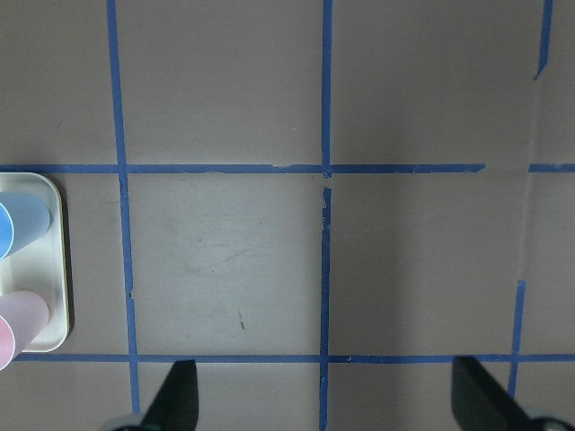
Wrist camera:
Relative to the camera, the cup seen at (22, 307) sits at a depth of 46.8 centimeters.
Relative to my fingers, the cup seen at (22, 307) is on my left.
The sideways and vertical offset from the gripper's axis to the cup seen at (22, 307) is 31.6 centimeters left and 7.9 centimeters down.
